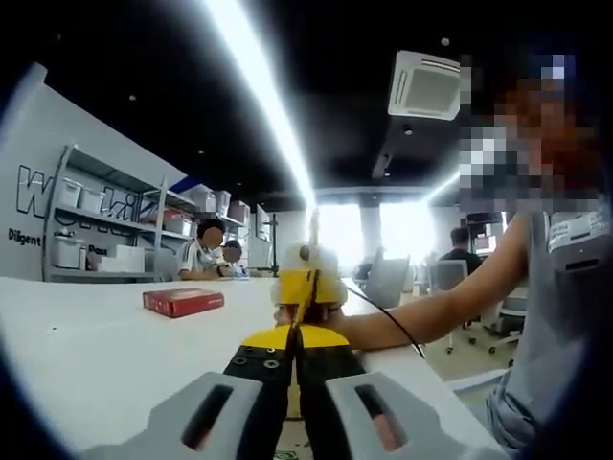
**Question:** What's the range from the camera to the spot at x=434, y=185 (m)? No need to be exact.
**Answer:** 4.1m

**Question:** The spot at x=249, y=71 or the spot at x=384, y=224, farther from camera?
**Answer:** the spot at x=384, y=224

**Question:** The spot at x=334, y=202: how much farther than the spot at x=182, y=369 (m)? No need to be exact.
**Answer:** 4.9m

**Question:** How far away from the viewer does the spot at x=431, y=96 sit (m)? No need to be exact.
**Answer:** 1.5m

**Question:** More than 3m between the camera and the spot at x=357, y=170?
**Answer:** yes

**Question:** Between the spot at x=357, y=170 and the spot at x=434, y=185, how far is it (m)? No need to be exact.
**Answer:** 2.1m

